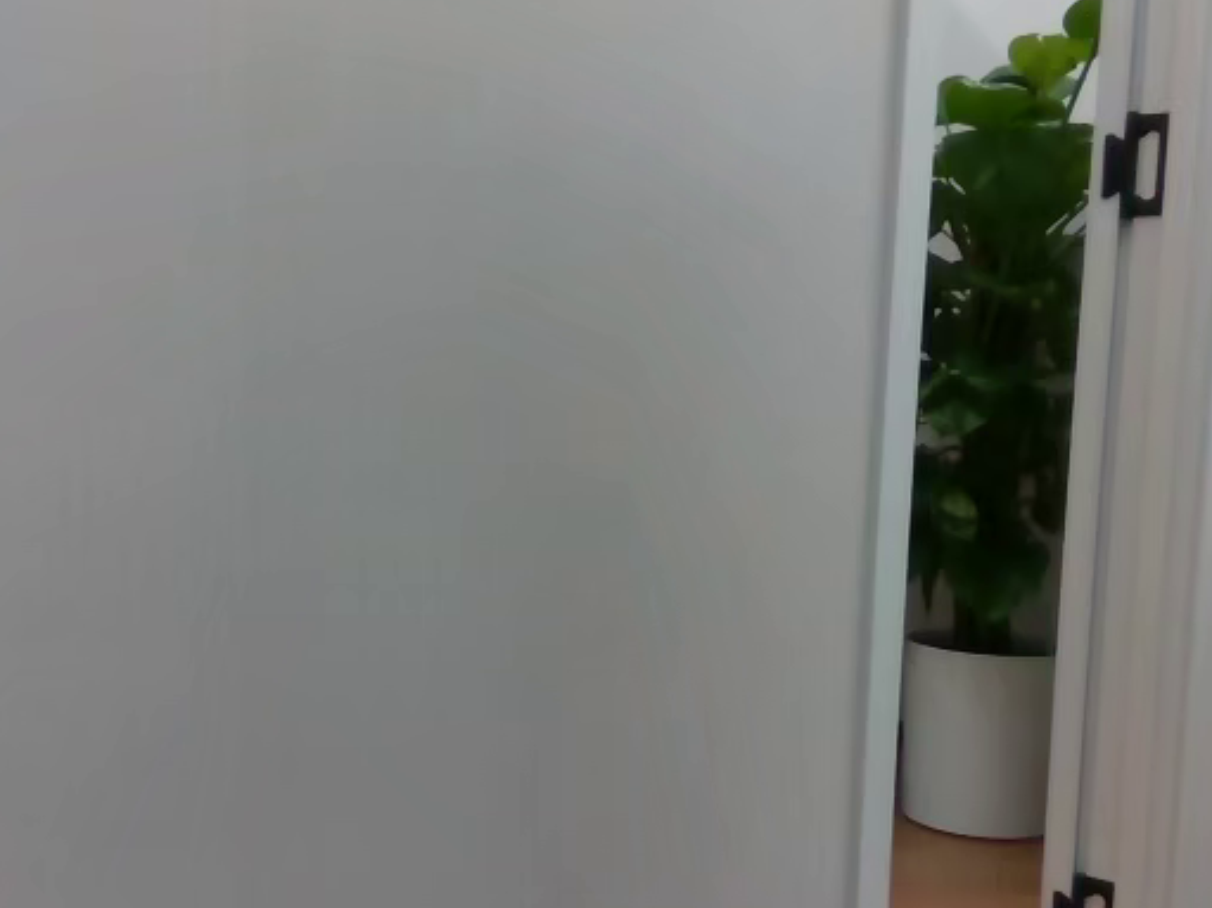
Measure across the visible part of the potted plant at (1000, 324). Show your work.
Actual size ≈ 143.0 cm
Edge pixels: (965, 833), (1021, 38)
Size in the image = sqrt((1021 - 965)^2 + (833 - 38)^2) = 797 px
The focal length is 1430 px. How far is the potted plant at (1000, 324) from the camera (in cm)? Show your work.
Depth = focal length * actual size / size in the image = 1430 * 143.0 / 797 = 256.6 cm
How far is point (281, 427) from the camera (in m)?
0.595
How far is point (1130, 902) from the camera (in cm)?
172.1
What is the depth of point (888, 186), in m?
0.968
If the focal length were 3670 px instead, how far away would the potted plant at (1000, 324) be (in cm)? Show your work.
Depth = focal length * actual size / size in the image = 3670 * 143.0 / 797 = 658.5 cm
